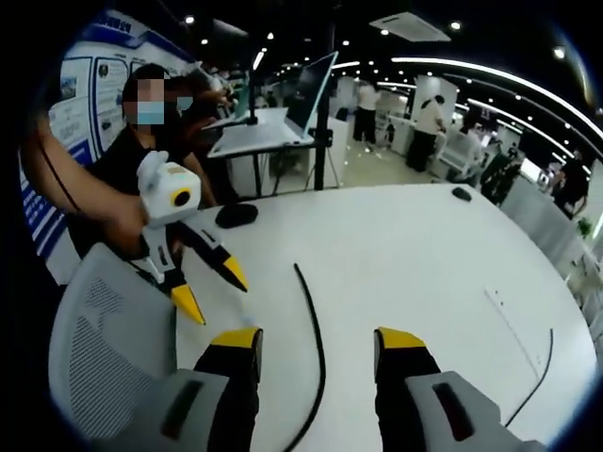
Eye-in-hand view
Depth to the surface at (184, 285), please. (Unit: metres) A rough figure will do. 0.19 m, roughly.
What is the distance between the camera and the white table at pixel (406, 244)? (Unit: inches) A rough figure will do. Its depth is about 16 in.
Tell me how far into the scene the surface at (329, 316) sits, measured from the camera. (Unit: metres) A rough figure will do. I'd estimate 0.28 m.
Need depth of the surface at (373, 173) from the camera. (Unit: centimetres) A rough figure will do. Somewhere near 279 cm.
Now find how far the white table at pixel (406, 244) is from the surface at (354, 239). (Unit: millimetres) Somewhere around 122 mm.
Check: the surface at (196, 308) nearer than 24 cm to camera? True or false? true
